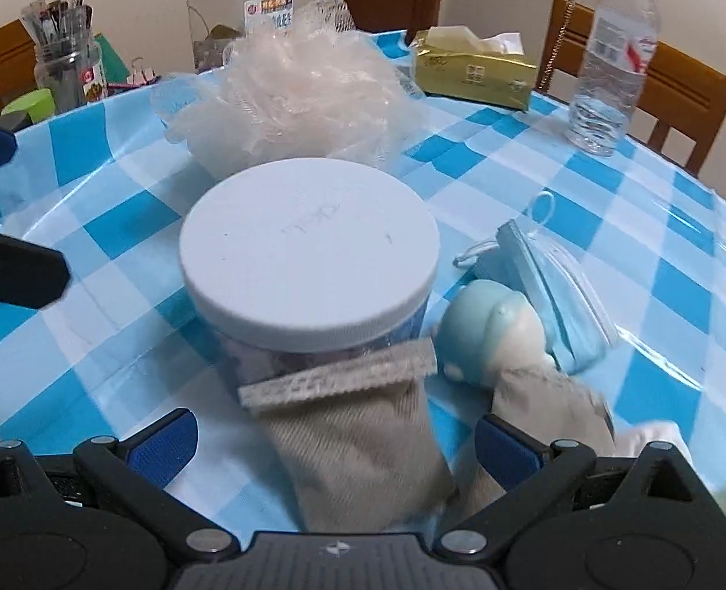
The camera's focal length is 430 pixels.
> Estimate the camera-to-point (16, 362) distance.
18 cm
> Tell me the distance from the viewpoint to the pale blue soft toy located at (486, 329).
17 cm
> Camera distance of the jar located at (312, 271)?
14 cm
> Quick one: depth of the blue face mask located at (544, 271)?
20 cm
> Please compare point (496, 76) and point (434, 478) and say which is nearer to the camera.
point (434, 478)
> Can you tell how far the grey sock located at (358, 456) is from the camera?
14 cm
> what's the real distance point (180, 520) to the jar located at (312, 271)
9 cm
